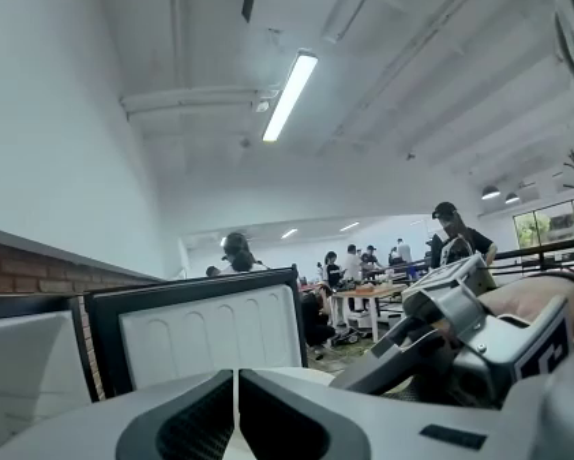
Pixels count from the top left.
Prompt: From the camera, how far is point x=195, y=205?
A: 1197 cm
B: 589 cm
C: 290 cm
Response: C

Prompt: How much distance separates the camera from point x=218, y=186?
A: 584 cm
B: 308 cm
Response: B

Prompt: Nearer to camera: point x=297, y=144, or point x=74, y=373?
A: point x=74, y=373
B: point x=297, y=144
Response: A

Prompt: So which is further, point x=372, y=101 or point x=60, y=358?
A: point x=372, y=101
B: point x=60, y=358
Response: A

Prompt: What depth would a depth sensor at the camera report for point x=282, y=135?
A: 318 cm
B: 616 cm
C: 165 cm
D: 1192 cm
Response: A

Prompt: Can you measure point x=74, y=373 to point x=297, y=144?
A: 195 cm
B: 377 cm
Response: B

